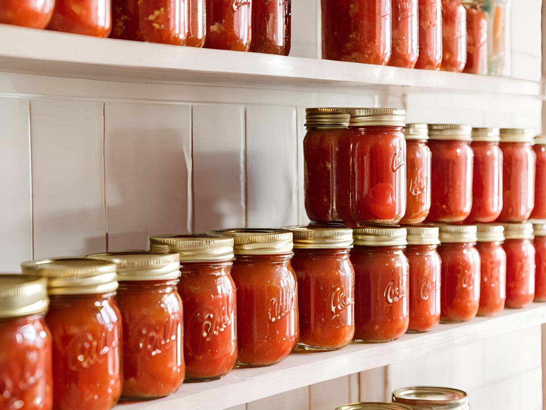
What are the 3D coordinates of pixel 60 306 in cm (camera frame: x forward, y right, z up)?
(74, -22, -10)

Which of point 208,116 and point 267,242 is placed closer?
point 267,242

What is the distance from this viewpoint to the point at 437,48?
1207 millimetres

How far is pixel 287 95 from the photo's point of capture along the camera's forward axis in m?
1.32

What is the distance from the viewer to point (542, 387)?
1.70m

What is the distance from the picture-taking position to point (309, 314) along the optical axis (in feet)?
3.30

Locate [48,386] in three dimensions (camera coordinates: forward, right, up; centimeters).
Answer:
(70, -22, -18)

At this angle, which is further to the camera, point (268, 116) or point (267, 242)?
point (268, 116)

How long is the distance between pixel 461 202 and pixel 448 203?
2 centimetres

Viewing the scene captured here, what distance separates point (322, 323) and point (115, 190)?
36cm

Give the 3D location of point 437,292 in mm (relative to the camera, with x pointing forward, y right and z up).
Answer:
(1159, 264, -140)

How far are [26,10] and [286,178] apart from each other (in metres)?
0.70

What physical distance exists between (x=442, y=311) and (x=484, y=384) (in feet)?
2.40

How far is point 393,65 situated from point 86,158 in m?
0.49

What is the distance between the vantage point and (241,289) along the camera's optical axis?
93 centimetres

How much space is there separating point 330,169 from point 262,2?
0.27m

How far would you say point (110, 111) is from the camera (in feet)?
3.51

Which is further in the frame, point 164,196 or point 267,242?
point 164,196

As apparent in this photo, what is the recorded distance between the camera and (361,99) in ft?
4.74

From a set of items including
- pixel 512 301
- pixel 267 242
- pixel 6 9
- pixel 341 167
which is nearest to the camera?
pixel 6 9

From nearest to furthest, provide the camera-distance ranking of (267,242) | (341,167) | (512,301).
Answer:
1. (267,242)
2. (341,167)
3. (512,301)

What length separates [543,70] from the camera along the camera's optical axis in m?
1.55

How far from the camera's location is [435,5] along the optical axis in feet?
3.96
